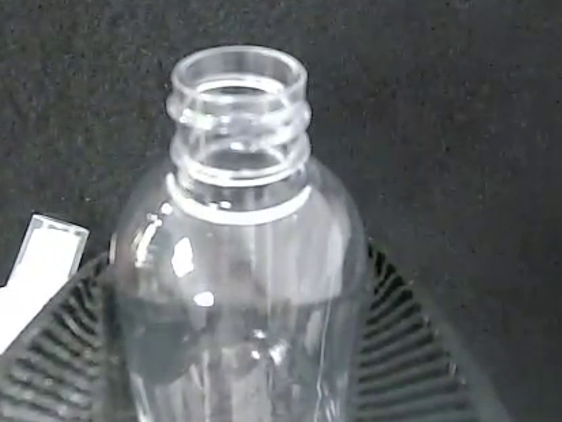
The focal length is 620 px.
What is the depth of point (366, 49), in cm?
19.2
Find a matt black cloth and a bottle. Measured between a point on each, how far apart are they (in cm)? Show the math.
Matt black cloth: at (485, 18), depth ~ 18.8 cm
Bottle: at (240, 241), depth ~ 10.7 cm
Offset in the image plane ~ 9.4 cm
Depth offset = 18.8 - 10.7 = 8.1 cm
Straight-line distance = sqrt(offset in the image plane**2 + depth offset**2) = sqrt(9.4**2 + 8.1**2) = 12.4 cm
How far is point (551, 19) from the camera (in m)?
0.185
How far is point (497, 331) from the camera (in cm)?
17.9
